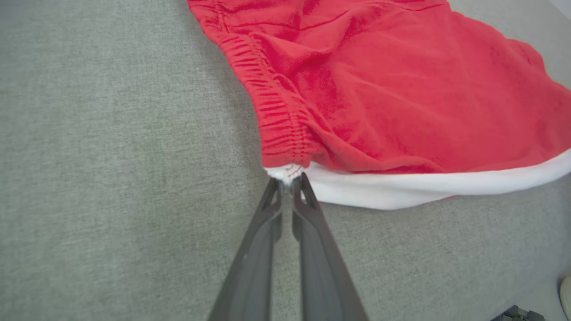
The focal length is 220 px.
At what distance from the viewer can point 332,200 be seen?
0.387 ft

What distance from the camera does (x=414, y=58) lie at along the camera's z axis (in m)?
0.160

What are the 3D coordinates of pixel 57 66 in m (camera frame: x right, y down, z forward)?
(-0.125, -0.048, 0.113)

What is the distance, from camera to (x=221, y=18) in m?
0.117

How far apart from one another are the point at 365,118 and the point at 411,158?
0.036m

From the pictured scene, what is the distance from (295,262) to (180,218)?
58 millimetres

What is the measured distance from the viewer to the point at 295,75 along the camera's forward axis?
0.423 ft

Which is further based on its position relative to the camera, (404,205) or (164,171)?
(404,205)

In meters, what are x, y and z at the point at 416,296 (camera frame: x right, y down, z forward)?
(0.075, 0.080, 0.119)

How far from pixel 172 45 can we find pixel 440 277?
0.696ft

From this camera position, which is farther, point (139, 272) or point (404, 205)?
point (404, 205)

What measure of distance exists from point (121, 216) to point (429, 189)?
0.161m

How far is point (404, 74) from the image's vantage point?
6.06 inches

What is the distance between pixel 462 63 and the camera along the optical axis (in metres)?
0.170

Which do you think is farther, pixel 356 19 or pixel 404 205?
pixel 356 19

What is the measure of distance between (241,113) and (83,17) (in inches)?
4.73

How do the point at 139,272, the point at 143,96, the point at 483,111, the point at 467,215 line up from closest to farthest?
1. the point at 139,272
2. the point at 143,96
3. the point at 467,215
4. the point at 483,111

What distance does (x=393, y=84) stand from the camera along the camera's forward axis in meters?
0.149

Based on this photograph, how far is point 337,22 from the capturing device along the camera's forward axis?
0.148 m

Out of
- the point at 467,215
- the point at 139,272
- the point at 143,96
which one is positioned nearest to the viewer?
the point at 139,272

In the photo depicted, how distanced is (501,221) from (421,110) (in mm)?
98

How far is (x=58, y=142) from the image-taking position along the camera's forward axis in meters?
0.100

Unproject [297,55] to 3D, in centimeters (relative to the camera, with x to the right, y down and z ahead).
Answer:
(0.7, -5.3, 11.8)
